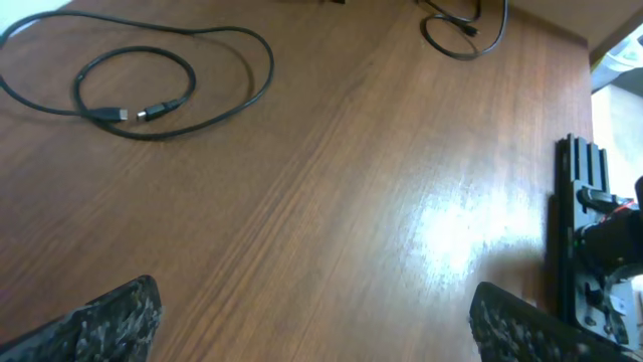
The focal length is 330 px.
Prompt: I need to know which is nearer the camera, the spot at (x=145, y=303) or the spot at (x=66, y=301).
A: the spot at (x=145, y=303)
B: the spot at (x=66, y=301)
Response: A: the spot at (x=145, y=303)

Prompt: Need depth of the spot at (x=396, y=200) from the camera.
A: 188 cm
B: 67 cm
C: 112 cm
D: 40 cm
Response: D: 40 cm

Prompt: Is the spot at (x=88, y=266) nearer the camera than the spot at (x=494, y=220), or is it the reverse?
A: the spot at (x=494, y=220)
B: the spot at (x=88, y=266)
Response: B: the spot at (x=88, y=266)

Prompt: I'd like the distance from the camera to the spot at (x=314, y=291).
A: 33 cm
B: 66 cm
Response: A: 33 cm

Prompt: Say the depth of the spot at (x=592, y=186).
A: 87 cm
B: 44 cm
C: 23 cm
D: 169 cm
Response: B: 44 cm

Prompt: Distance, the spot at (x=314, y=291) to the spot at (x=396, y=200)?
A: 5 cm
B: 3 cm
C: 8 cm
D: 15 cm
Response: D: 15 cm

